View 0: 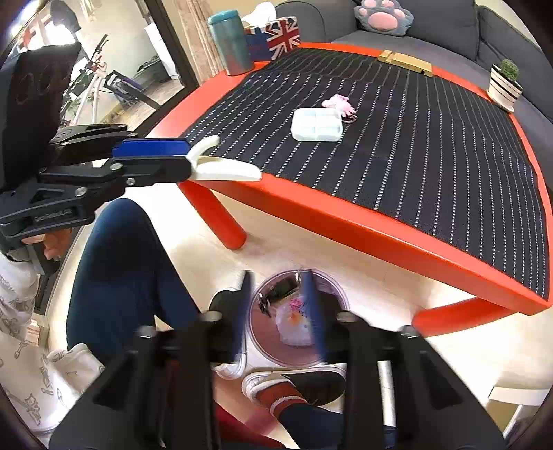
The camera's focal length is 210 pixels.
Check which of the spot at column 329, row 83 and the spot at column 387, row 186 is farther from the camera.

Between the spot at column 329, row 83 and the spot at column 387, row 186, the one lying at greater depth is the spot at column 329, row 83.

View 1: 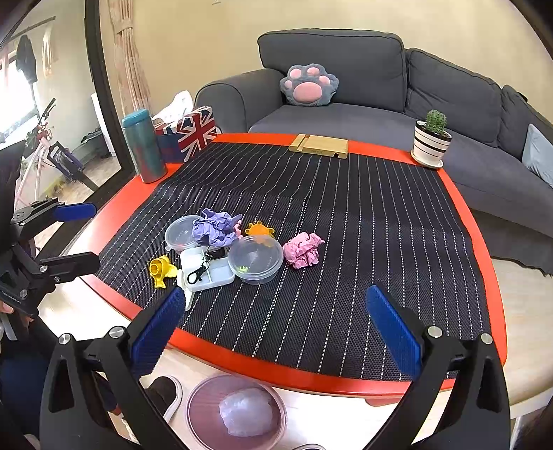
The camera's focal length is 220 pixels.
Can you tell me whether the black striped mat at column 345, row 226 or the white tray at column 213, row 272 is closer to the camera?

Between the black striped mat at column 345, row 226 and the white tray at column 213, row 272, the one that comes first in depth is the white tray.

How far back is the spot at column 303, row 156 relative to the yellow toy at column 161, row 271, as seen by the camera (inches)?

The depth of the spot at column 303, row 156 exceeds that of the yellow toy at column 161, row 271 by 8.5 in.

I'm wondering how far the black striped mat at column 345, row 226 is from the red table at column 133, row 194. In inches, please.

Between the red table at column 133, row 194 and the black striped mat at column 345, row 226, the distance is 16.6 in.

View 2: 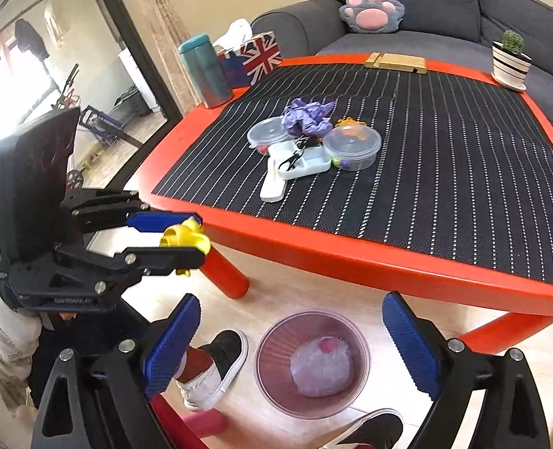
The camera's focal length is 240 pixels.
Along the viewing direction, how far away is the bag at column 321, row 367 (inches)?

The bag at column 321, row 367 sits 19.8 in from the camera.

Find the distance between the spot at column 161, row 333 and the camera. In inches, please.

The distance between the lens and the spot at column 161, row 333 is 3.1 in.

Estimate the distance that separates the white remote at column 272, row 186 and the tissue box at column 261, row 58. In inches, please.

The Euclidean distance from the white remote at column 272, row 186 to the tissue box at column 261, row 58 measures 16.3 in.

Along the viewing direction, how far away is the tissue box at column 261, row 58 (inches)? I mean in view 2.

From the lens, the tissue box at column 261, row 58 is about 18.4 in away.

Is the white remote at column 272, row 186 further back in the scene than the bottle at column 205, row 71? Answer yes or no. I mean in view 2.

no

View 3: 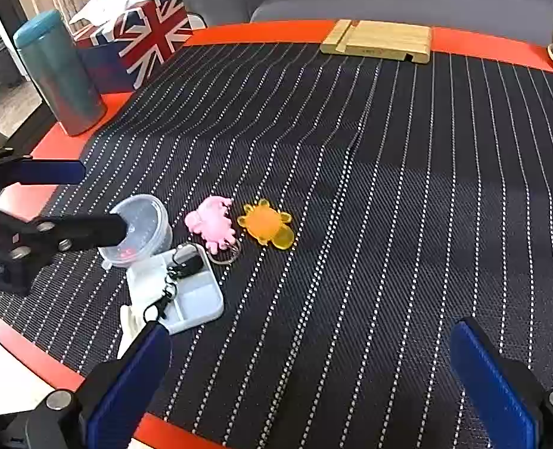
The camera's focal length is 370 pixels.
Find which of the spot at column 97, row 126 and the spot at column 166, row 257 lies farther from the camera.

Looking at the spot at column 97, row 126 and the spot at column 166, row 257, the one further back is the spot at column 97, row 126.

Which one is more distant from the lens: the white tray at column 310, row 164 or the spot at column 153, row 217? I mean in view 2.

Of the white tray at column 310, row 164 and the spot at column 153, row 217, the more remote from the camera is the white tray at column 310, row 164.

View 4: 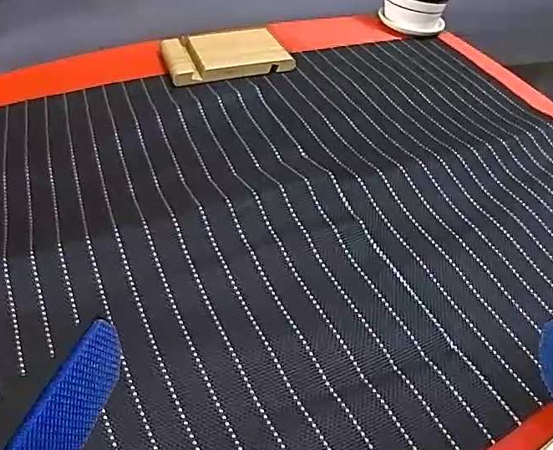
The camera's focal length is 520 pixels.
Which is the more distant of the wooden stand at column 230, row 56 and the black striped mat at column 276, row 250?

Of the wooden stand at column 230, row 56 and the black striped mat at column 276, row 250, the more distant from the viewpoint is the wooden stand.

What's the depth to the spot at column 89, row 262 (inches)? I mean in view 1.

The spot at column 89, row 262 sits 4.5 in from the camera.

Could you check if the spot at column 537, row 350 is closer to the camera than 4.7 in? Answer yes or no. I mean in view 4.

no

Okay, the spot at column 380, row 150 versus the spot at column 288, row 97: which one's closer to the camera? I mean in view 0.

Between the spot at column 380, row 150 and the spot at column 288, row 97, the lens is nearest to the spot at column 380, row 150.

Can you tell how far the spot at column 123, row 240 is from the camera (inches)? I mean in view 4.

Relative to the camera, the spot at column 123, row 240 sits at a depth of 13.1 in.

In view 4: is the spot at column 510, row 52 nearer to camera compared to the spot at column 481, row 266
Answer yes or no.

no

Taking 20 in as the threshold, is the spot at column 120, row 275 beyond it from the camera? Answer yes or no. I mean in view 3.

no

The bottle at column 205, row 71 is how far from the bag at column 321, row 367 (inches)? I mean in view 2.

The Euclidean distance from the bag at column 321, row 367 to the bottle at column 205, row 71 measures 27.4 in.

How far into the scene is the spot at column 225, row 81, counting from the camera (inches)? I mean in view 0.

The spot at column 225, row 81 has a depth from the camera of 14.8 in.

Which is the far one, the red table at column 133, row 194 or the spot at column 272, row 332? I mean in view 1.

Comparing how far the red table at column 133, row 194 and the spot at column 272, row 332 are from the camera, the farther is the red table at column 133, row 194.

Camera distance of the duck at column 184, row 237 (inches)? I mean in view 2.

Relative to the camera, the duck at column 184, row 237 sits at a depth of 6.0 in.

